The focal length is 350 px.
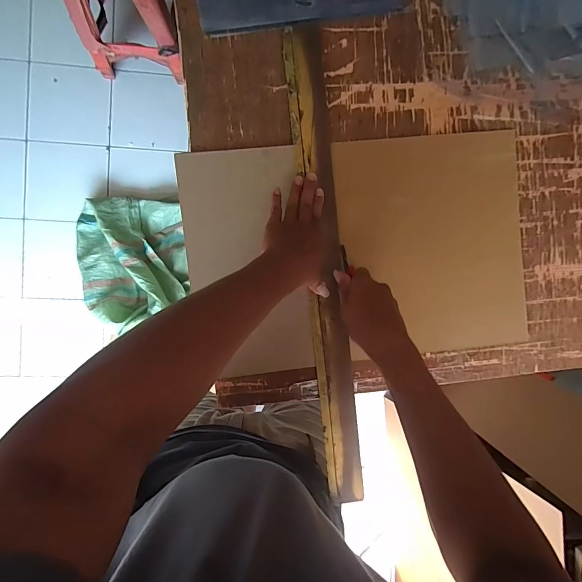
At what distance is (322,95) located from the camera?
529 mm

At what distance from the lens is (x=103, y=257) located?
1.322 meters

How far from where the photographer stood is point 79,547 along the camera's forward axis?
0.582ft

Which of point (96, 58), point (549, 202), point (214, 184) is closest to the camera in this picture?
point (214, 184)

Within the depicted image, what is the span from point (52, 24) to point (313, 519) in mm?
1858

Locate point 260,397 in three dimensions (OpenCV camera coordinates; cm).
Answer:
(-4.8, 16.8, 54.9)

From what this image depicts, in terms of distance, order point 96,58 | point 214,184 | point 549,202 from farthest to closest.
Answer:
point 96,58
point 549,202
point 214,184

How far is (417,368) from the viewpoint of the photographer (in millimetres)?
411

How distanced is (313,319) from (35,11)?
1709 mm

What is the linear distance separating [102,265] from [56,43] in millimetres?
885

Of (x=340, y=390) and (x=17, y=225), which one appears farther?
(x=17, y=225)

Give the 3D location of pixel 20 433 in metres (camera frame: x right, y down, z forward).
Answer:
(-0.154, 0.081, 0.198)

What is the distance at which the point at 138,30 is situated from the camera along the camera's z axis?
1497mm

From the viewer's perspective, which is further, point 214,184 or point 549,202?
point 549,202

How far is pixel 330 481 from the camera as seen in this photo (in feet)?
1.843

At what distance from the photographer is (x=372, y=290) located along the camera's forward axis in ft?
1.492

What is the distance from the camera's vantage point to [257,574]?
0.224 m

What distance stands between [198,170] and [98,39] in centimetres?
110.8

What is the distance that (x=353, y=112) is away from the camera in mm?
538

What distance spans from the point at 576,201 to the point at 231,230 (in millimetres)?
569

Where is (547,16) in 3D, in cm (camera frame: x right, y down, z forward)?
(40.4, -43.3, 54.7)

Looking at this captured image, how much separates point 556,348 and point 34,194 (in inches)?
69.40

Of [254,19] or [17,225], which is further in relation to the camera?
[17,225]
